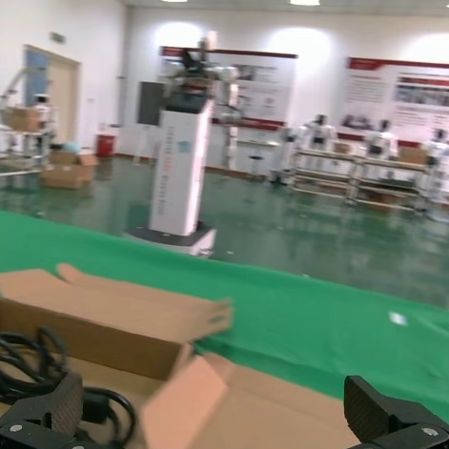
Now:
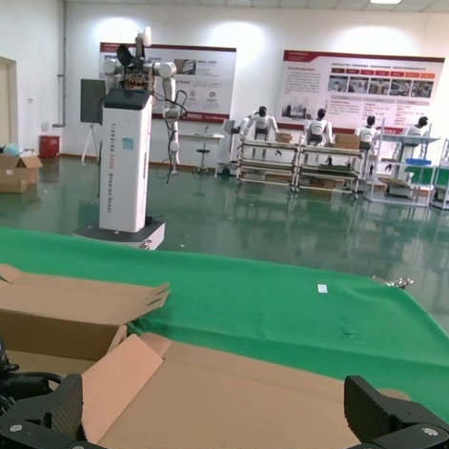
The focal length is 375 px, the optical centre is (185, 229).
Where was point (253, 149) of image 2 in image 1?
[308, 158]
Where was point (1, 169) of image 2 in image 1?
[59, 165]
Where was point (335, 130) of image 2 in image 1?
[398, 142]
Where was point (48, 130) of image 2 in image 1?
[104, 129]
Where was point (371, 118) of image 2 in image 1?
[440, 132]
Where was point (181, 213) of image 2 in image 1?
[230, 219]
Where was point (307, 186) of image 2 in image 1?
[364, 200]
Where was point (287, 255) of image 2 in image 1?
[339, 271]
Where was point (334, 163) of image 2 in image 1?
[395, 178]
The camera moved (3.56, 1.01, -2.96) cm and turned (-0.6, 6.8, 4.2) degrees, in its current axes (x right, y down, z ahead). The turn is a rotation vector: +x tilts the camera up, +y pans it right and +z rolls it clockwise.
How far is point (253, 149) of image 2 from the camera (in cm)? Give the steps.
Match in image 1: (308, 158)
Lens distortion: small
Without the rotation = (308, 158) rotated by (0.6, -6.8, -4.2) degrees = (255, 149)
Disparity in x = 255 − 253 = 2 px, too small to triangulate
Depth ≈ 595.8 cm
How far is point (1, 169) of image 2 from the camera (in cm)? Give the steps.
Match in image 1: (59, 165)
Lens distortion: small
Without the rotation = (59, 165) rotated by (0.6, -6.8, -4.2) degrees = (2, 169)
Disparity in x = 2 − 1 = 1 px, too small to triangulate
Depth ≈ 469.4 cm
